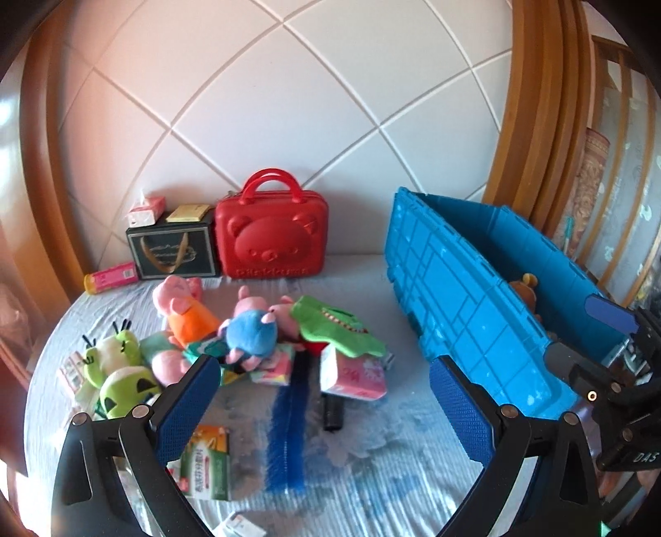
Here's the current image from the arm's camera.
Question: Is the separation between pixel <282, 102> and the camera under 300 mm? True or false?
Answer: false

Question: Is the separation between pixel <322, 289> and the camera under 500 mm? True or false?
Answer: false

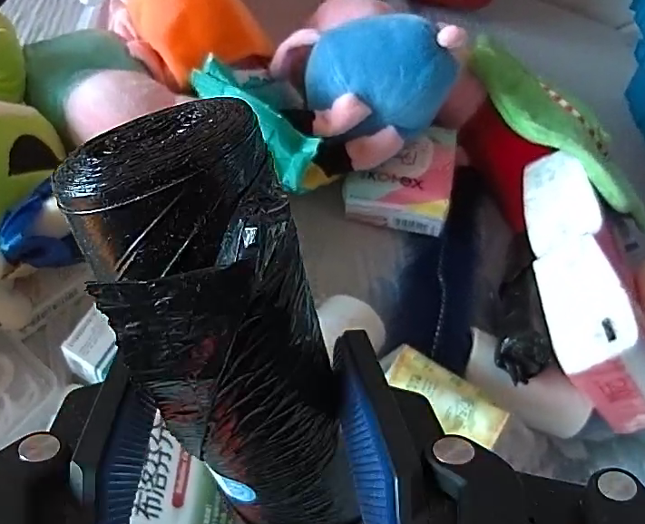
Question: Is the separation between pixel <395, 148> and the camera under 210 mm? True or false?
Answer: false

Question: Is the separation between pixel <476, 320> and the camera under 220 mm? True or false?
Answer: false

